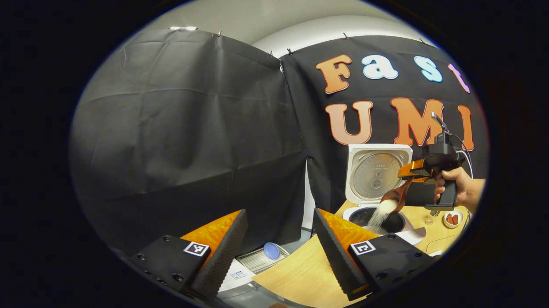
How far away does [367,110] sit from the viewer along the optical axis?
2.239 ft

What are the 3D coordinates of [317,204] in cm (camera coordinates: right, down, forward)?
(38.9, 52.0, 114.9)

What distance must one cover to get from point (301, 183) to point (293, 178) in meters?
0.18

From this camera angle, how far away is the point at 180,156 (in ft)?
1.30

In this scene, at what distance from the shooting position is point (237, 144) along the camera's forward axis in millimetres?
604

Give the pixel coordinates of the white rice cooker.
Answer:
(412,236)

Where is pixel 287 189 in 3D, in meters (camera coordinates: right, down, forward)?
(0.093, 0.285, 0.950)

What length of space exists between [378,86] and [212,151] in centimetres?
98.7

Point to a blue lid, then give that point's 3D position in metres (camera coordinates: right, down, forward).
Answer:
(272, 250), at (-0.024, 1.043, 1.027)

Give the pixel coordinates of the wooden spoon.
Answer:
[393, 195]

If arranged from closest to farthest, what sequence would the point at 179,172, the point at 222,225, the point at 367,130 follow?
the point at 222,225, the point at 179,172, the point at 367,130

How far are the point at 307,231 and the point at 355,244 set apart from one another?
5.438ft

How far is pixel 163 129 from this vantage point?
350 mm

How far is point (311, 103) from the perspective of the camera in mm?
1026

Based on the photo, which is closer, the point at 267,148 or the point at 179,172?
the point at 179,172

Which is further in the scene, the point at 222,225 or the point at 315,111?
the point at 315,111

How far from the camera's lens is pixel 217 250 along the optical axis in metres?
0.07

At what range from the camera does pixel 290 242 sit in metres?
1.23

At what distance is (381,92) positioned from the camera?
576 mm

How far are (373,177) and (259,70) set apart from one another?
3.295 ft
